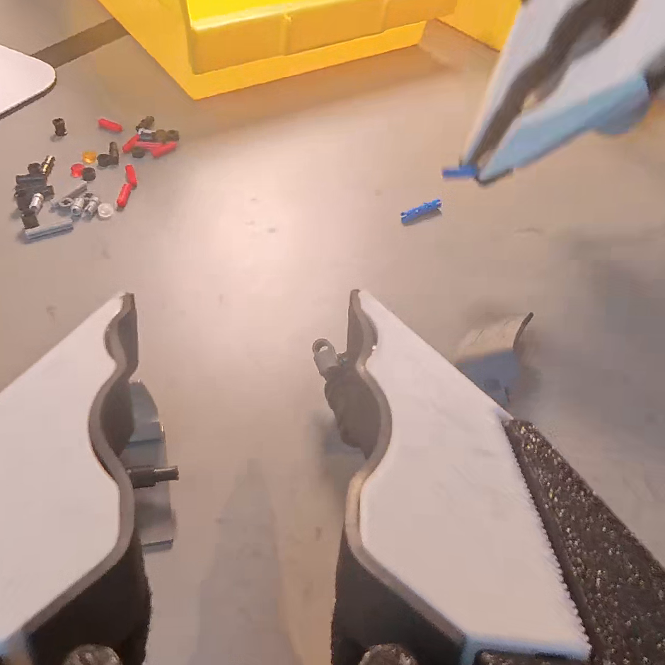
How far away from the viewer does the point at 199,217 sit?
0.29 m

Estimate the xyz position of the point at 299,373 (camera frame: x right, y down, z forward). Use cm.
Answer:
(-1.7, 1.8, 23.7)

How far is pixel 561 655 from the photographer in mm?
64

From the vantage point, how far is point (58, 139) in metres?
0.33

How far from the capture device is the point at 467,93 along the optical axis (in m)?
0.41

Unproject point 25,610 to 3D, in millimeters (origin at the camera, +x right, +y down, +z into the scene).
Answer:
(-35, 32, 59)

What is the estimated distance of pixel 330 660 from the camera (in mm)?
168

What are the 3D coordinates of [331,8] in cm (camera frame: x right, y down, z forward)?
(-0.6, -19.6, 36.0)

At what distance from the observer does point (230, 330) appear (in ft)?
0.81

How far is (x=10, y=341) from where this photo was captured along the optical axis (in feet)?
0.74

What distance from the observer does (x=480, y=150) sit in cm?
26.2

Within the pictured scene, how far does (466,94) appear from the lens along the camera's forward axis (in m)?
0.41
